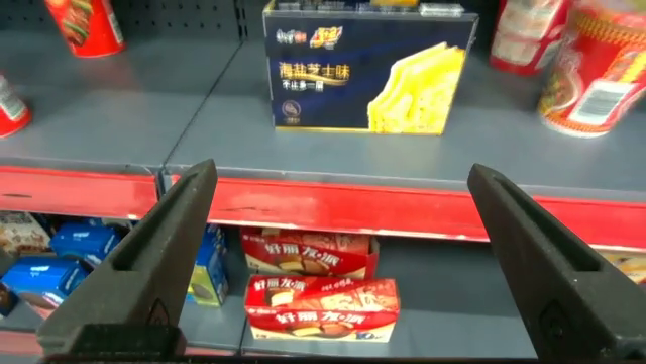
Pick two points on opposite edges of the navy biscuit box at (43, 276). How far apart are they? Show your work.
Actual size ≈ 8.2 cm
Opposite edges: (23, 300), (59, 259)
Apparent size = √((59 - 23)² + (300 - 259)²) = 55 px
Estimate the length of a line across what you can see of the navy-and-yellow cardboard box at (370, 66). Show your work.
Actual size ≈ 16.6 cm
Opposite edges: (269, 63), (460, 70)
Apparent size = √((460 - 269)² + (70 - 63)²) = 191 px
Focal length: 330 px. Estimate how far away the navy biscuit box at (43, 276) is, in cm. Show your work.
Depth = focal length · actual size / apparent size = 330 · 8.2 / 55 = 49.2 cm
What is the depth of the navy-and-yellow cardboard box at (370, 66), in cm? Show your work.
Depth = focal length · actual size / apparent size = 330 · 16.6 / 191 = 28.7 cm
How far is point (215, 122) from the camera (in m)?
0.329
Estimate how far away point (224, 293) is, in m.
0.620
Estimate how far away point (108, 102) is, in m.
0.354
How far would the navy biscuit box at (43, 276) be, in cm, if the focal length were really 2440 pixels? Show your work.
Depth = focal length · actual size / apparent size = 2440 · 8.2 / 55 = 363.8 cm
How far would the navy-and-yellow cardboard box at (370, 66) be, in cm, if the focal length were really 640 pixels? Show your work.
Depth = focal length · actual size / apparent size = 640 · 16.6 / 191 = 55.6 cm
